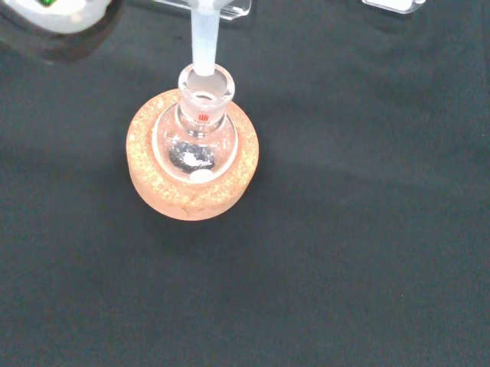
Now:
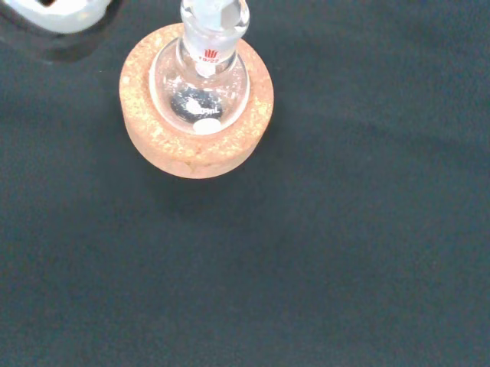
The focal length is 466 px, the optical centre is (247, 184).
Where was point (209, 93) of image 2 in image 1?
[203, 148]
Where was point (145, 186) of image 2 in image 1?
[145, 228]
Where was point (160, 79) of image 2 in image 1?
[161, 137]
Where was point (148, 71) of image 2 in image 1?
[151, 129]
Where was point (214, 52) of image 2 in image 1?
[206, 116]
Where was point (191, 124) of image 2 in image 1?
[188, 174]
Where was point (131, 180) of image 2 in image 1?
[133, 222]
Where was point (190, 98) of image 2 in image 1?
[186, 153]
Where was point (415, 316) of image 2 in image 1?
[384, 345]
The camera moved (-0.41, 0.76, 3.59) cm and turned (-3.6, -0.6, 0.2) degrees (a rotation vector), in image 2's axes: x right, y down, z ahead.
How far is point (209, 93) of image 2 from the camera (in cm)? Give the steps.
Match in image 1: (203, 148)
Lens distortion: small
Without the rotation = (203, 148) rotated by (3.6, 0.6, -0.2) degrees = (207, 119)
Disparity in y = 119 - 93 = 26 px
Pixels from centre = 119 - 184 = -65 px
Depth = (focal length × move down - pixels from centre × move ahead) / disparity = (466 × 0.76 - (-65) × 3.59) / 26 = (354.16 - (-233.35)) / 26 = 587.51 / 26 = 22.6 cm
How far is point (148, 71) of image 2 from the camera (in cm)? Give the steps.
Match in image 1: (151, 129)
Lens distortion: small
Without the rotation = (151, 129) rotated by (3.6, 0.6, -0.2) degrees = (155, 100)
Disparity in y = 100 - 71 = 29 px
Pixels from centre = 100 - 184 = -84 px
Depth = (focal length × move down - pixels from centre × move ahead) / disparity = (466 × 0.76 - (-84) × 3.59) / 29 = (354.16 - (-301.56)) / 29 = 655.72 / 29 = 22.6 cm
